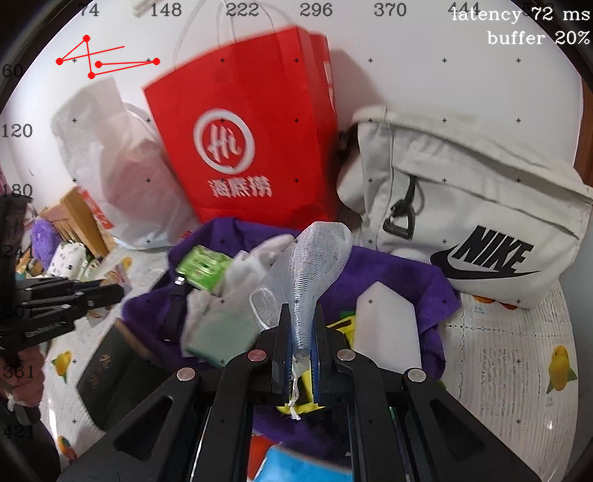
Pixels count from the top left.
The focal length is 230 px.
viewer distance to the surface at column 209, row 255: 28.7 cm
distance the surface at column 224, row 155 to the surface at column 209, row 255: 13.0 cm
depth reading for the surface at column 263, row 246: 24.9 cm
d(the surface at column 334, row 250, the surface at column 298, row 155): 13.9 cm
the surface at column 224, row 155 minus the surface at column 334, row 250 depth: 10.6 cm
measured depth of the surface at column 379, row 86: 24.2 cm
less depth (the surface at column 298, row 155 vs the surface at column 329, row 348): the surface at column 329, row 348
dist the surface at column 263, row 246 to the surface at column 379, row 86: 27.1 cm
